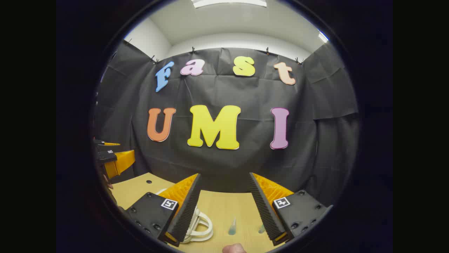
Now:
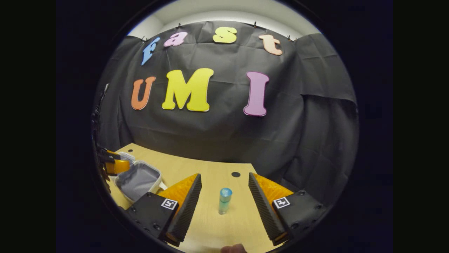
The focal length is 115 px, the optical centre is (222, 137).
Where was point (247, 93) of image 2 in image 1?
[272, 130]
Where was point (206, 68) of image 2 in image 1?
[233, 106]
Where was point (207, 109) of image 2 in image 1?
[237, 147]
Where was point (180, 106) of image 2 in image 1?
[209, 144]
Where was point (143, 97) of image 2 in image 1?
[162, 129]
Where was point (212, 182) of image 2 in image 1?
[246, 214]
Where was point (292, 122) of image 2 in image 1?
[309, 149]
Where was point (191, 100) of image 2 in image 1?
[221, 138]
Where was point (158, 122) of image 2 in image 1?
[184, 157]
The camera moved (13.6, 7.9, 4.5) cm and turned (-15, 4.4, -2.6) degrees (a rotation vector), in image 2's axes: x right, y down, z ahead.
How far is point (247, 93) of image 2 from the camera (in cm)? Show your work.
In image 1: (272, 130)
Lens distortion: too large to triangulate
Depth by eye ~ 71.9 cm
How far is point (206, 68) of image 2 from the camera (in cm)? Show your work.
In image 1: (233, 106)
Lens distortion: too large to triangulate
Depth by eye ~ 67.7 cm
